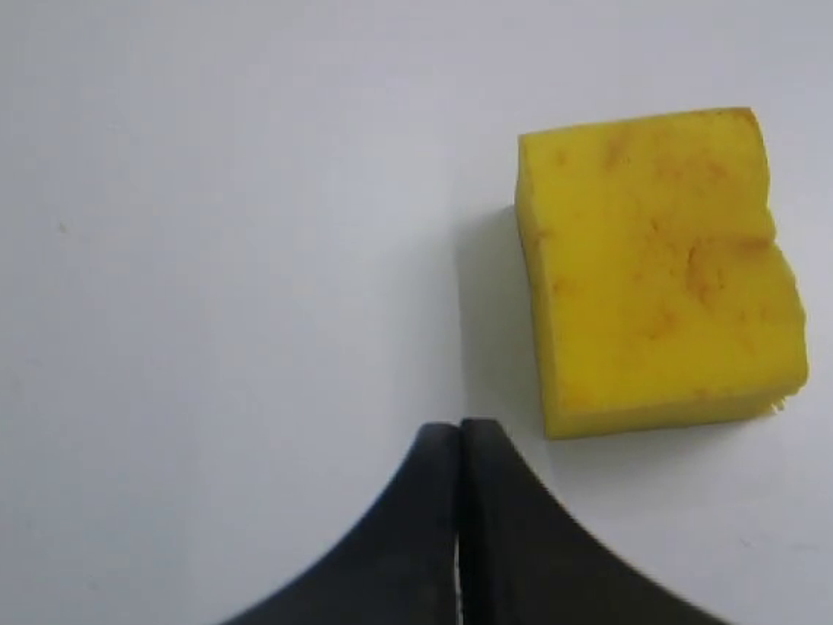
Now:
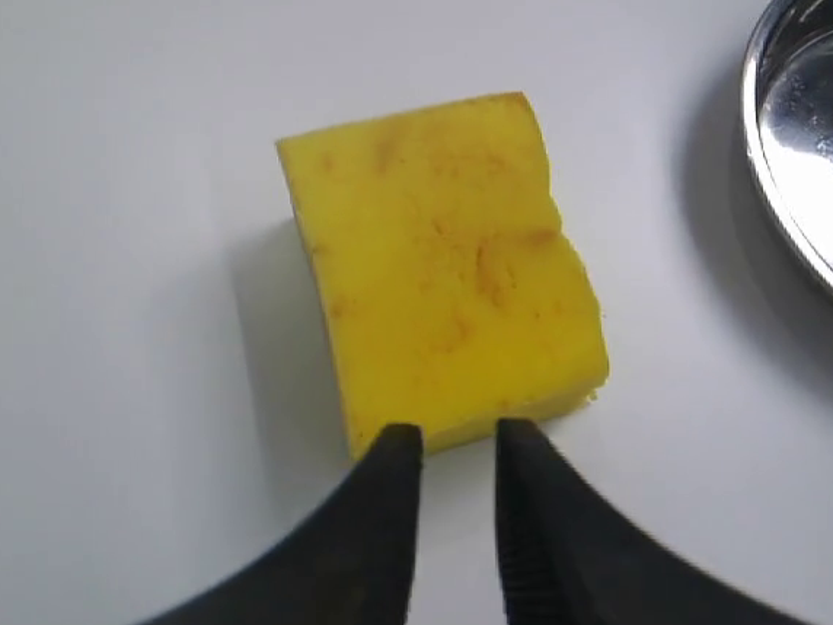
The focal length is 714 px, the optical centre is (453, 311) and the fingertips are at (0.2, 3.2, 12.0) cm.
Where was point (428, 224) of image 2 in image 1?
[646, 221]
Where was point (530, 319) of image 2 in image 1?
[735, 320]
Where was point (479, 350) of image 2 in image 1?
[683, 341]
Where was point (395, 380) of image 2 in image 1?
[602, 357]
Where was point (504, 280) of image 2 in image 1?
[713, 281]
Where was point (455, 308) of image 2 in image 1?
[663, 300]
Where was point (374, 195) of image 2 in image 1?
[600, 191]
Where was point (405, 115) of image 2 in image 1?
[636, 122]
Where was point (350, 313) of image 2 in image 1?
[568, 293]
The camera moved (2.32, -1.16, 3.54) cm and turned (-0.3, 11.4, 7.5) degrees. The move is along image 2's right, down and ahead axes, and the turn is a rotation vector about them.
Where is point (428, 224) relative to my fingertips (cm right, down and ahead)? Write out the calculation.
Same point in image 1: (646, 221)
Lens distortion: small
Corrected for the turn = (646, 221) rotated by (0.3, -11.4, -7.5) degrees = (487, 205)
Disparity in x = 487 - 428 = 59 px
Pixels from centre = 487 - 453 = 34 px
Depth = (focal length × move right - pixels from centre × move ahead) / disparity = (714 × 2.32 - 34 × 3.54) / 59 = (1656.48 - 120.36) / 59 = 1536.12 / 59 = 26.0 cm
Right of the camera = (x - centre x) × depth / focal length = (428 - 453) × 26.0 / 714 = -0.9 cm
Down from the camera = (y - centre y) × depth / focal length = (224 - 311) × 26.0 / 714 = -3.2 cm
Offset = (right, down, depth) - fingertips = (-0.9, -3.2, 26.0) - (0.2, 3.2, 12.0) = (-1.1, -6.4, 14.0) cm
Between the fingers? no
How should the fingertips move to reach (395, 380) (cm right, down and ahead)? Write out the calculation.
Same point in image 1: (602, 357)
Lens distortion: small
Corrected for the turn = (602, 357) rotated by (0.3, -11.4, -7.5) degrees = (463, 342)
Disparity in x = 463 - 395 = 68 px
Pixels from centre = 463 - 453 = 10 px
Depth = (focal length × move right - pixels from centre × move ahead) / disparity = (714 × 2.32 - 10 × 3.54) / 68 = (1656.48 - 35.4) / 68 = 1621.08 / 68 = 23.8 cm
Right of the camera = (x - centre x) × depth / focal length = (395 - 453) × 23.8 / 714 = -1.9 cm
Down from the camera = (y - centre y) × depth / focal length = (380 - 311) × 23.8 / 714 = 2.3 cm
Offset = (right, down, depth) - fingertips = (-1.9, 2.3, 23.8) - (0.2, 3.2, 12.0) = (-2.1, -0.9, 11.8) cm
Between the fingers? no
